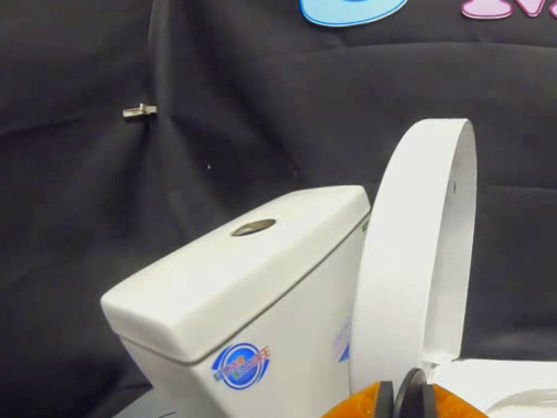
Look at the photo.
Check if the round flush button at (254, 226) is closer to camera than the white tank at (245, 307). Answer: No
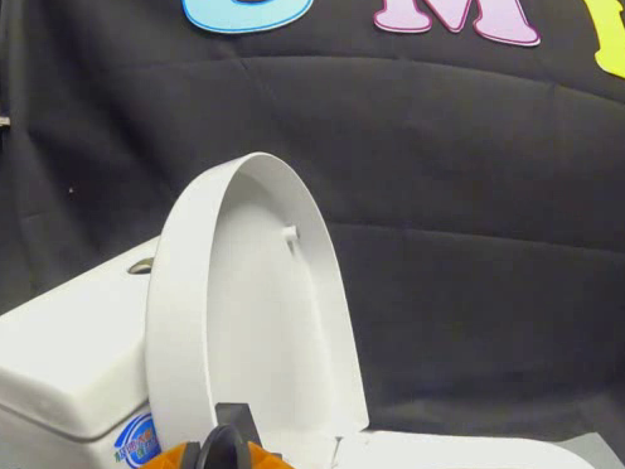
Check if point (469, 388) is closer to camera than the tank at (59, 353). Answer: No
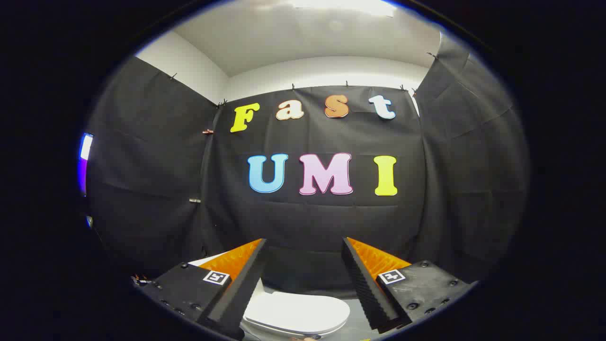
Check if the white wall at (326, 71) is closer to camera than point (245, 85). Answer: Yes
